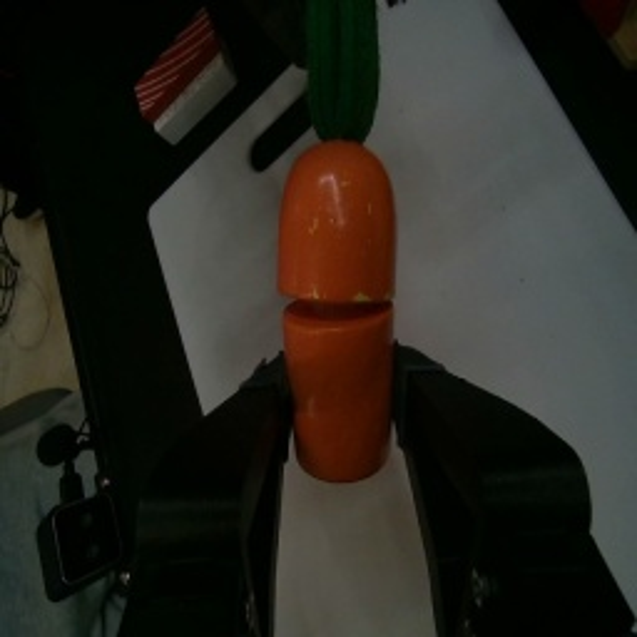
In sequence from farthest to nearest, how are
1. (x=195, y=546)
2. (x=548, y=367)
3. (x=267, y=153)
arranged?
(x=267, y=153) → (x=548, y=367) → (x=195, y=546)

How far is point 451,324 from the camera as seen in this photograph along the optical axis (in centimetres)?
23.1

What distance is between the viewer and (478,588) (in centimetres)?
7.8

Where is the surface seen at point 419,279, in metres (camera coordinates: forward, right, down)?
(0.241, 0.061, -0.017)

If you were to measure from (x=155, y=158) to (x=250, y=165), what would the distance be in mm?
99

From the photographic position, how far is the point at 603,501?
0.193 metres

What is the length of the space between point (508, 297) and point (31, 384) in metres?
1.554

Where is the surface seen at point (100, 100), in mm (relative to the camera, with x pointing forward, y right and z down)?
(375, -213, -157)

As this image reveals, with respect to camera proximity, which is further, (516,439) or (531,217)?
(531,217)

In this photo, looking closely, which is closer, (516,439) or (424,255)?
(516,439)

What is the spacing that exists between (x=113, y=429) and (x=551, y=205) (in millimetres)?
336

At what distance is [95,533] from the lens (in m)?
0.286

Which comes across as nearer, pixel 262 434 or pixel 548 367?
pixel 262 434

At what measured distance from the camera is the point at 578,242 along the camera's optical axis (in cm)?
21.2

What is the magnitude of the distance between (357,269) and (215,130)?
0.257 m

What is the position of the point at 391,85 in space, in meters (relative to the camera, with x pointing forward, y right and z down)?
(0.265, 0.049, -0.118)

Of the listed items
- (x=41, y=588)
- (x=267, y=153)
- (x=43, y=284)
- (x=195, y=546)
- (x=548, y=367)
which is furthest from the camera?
(x=43, y=284)

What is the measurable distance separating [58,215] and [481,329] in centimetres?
38.7

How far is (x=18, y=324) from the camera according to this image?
137.1 centimetres

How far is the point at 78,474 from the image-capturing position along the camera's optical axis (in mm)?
307

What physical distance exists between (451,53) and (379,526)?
0.229m

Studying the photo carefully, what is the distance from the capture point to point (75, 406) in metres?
0.569

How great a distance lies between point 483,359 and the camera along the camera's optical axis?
0.222 m
